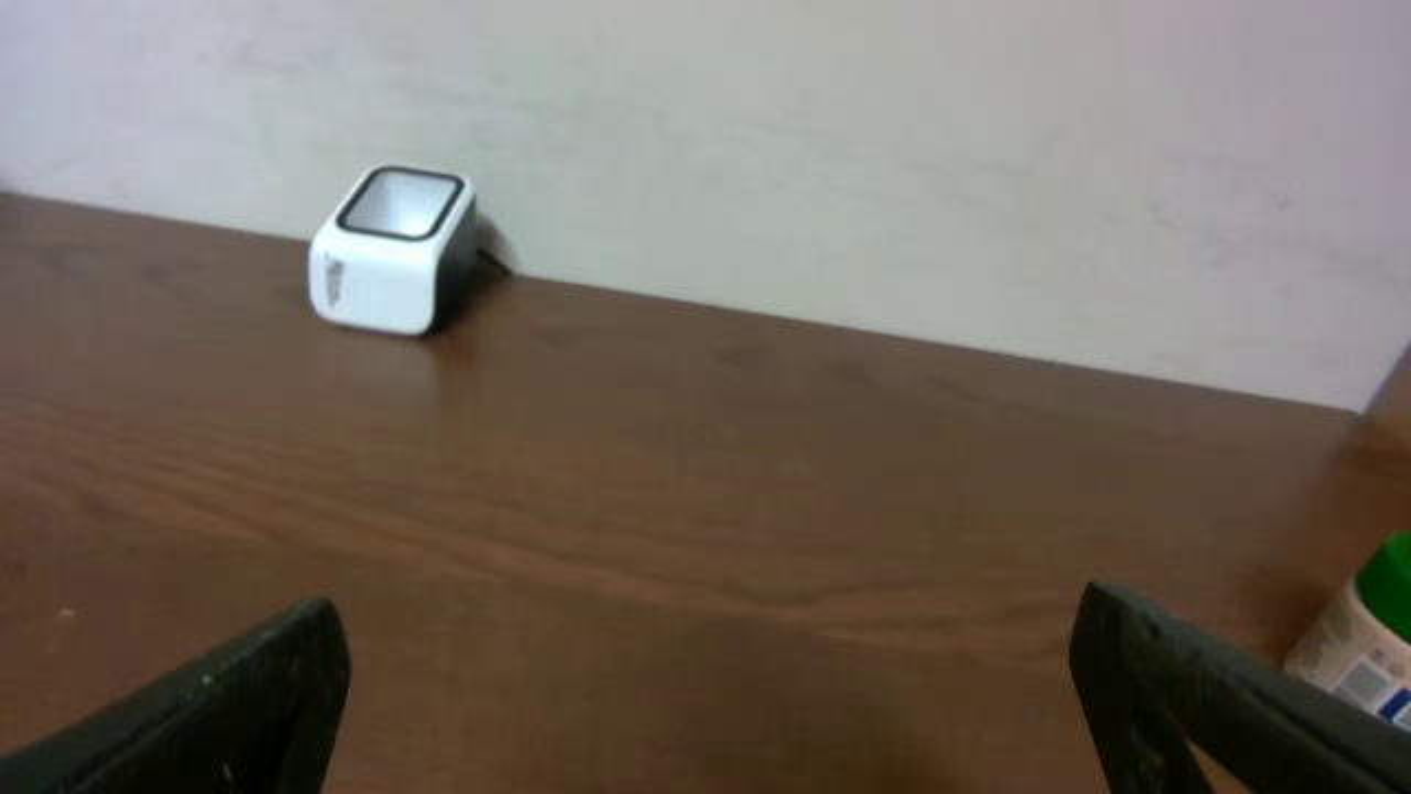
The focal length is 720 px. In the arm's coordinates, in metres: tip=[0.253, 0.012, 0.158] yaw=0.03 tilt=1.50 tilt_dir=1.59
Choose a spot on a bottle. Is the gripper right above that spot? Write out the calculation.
Bottle: pixel (1365, 629)
Where the gripper would land: below the picture
Error right in the picture ≈ 0.295 m
Error up in the picture ≈ 0.150 m
Picture right, in the arm's axes = (cos(yaw), sin(yaw)) = (cos(0.03), sin(0.03)) = (1.000, 0.030)
Picture up, in the arm's axes = (-sin(yaw), cos(yaw)) = (-0.030, 1.000)
Move = error right × picture right + error up × picture up = 0.295 × (1.000, 0.030) + 0.150 × (-0.030, 1.000) = (0.290, 0.159) m
Goal = tip + move = (0.253, 0.012) + (0.290, 0.159) = (0.543, 0.171) m
Length of the move = √(0.290² + 0.159²) = 0.331 m
Lined up (within 0.02 m)? 0.331 ≥ 0.02, so no
